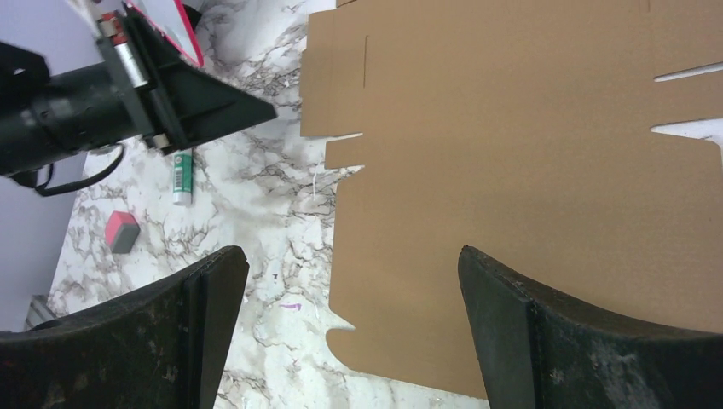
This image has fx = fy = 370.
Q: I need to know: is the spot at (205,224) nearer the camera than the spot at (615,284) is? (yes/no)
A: No
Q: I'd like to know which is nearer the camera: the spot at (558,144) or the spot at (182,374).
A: The spot at (182,374)
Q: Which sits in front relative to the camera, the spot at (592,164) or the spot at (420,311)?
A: The spot at (592,164)
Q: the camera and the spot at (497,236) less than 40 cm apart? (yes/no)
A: Yes
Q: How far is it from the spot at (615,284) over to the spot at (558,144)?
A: Around 8.9 cm
